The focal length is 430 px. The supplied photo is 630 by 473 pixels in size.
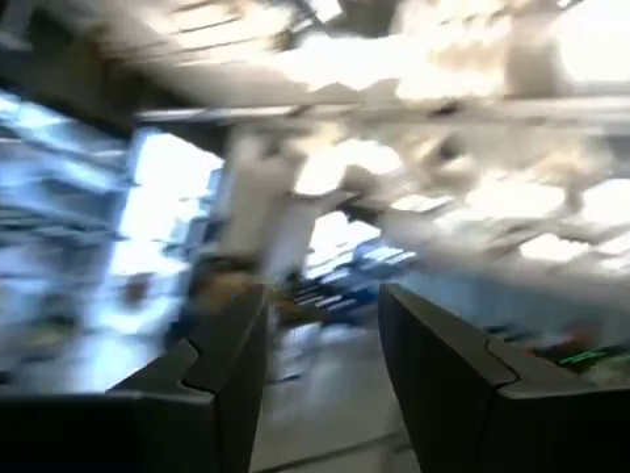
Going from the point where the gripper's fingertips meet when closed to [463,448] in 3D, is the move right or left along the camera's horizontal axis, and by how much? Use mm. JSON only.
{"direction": "right", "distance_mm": 19}

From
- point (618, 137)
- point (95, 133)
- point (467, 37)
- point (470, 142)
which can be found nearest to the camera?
point (467, 37)

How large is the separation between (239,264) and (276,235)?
0.477m

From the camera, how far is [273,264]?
4.380 m

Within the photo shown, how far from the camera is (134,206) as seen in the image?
4280 mm

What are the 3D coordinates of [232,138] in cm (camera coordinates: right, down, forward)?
(-86.5, -102.6, 444.7)

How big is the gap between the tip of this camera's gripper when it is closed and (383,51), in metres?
3.133

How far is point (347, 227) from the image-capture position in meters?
4.382

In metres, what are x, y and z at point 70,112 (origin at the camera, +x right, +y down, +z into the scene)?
(-2.261, -1.146, 3.801)

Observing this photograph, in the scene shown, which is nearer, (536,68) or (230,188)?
(536,68)

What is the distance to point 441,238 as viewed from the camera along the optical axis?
3.988 metres

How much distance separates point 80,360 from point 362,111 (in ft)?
10.158

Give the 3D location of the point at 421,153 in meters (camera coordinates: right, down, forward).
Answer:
(0.934, -0.734, 3.812)

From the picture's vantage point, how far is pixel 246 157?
4.449 meters

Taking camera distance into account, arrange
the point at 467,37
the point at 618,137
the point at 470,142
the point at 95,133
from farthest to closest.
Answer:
the point at 95,133
the point at 470,142
the point at 618,137
the point at 467,37

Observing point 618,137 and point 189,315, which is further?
point 189,315

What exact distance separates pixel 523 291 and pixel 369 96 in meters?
2.119

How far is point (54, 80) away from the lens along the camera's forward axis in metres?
3.674

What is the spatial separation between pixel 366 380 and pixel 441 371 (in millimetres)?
4545

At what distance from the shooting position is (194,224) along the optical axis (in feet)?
14.309

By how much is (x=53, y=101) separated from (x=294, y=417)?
11.518 ft

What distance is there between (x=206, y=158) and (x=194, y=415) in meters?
4.654

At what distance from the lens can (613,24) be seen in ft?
7.235

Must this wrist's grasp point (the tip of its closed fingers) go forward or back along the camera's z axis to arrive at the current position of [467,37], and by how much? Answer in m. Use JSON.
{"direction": "forward", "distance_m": 2.493}

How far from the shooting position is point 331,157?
4.198m

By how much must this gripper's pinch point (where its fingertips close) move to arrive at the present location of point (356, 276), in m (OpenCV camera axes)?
(0.403, 0.382, 4.230)

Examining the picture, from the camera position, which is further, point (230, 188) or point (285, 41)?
point (230, 188)
